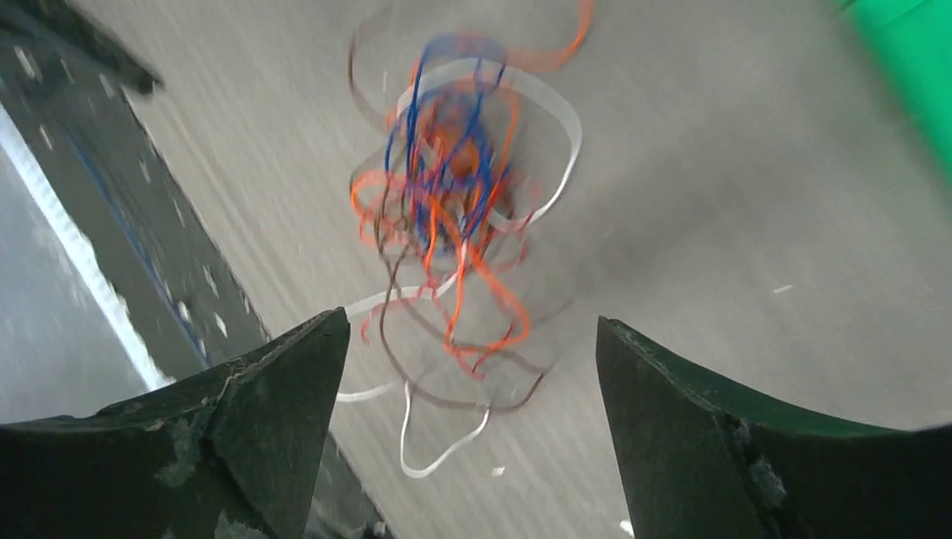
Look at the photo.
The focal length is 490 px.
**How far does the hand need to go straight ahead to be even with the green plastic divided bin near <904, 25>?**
4.5 inches ahead.

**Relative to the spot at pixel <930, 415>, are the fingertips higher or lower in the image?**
In the image, the fingertips appear higher than the spot at pixel <930, 415>.

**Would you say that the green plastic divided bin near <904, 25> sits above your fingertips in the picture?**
Yes.

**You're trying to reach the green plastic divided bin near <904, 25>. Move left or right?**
That's right.

